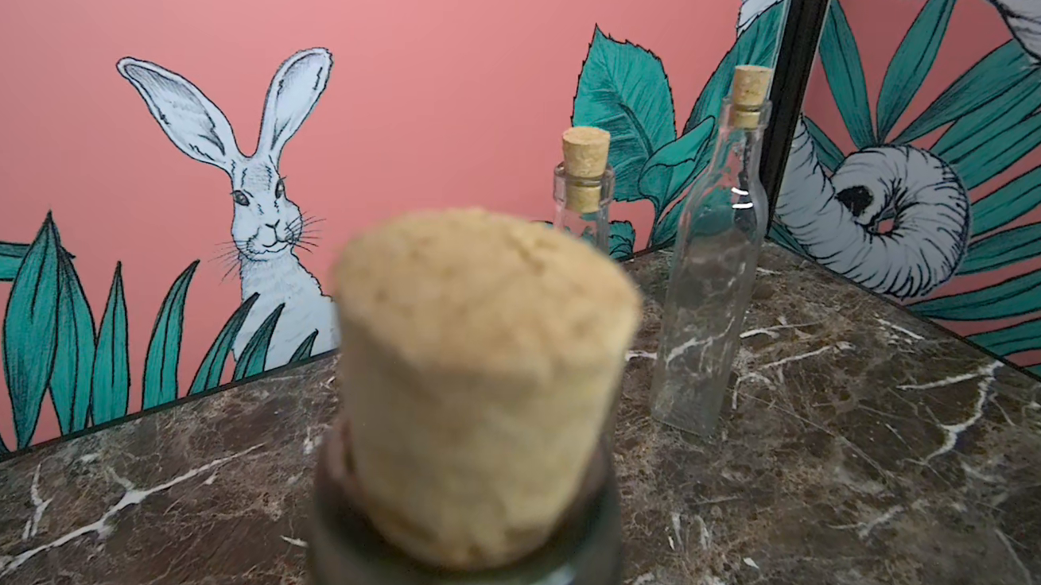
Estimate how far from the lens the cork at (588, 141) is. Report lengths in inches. 10.1in
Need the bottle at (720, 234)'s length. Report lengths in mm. 272mm
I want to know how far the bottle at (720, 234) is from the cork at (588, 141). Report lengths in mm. 168mm
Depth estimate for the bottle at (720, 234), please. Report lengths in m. 0.368m
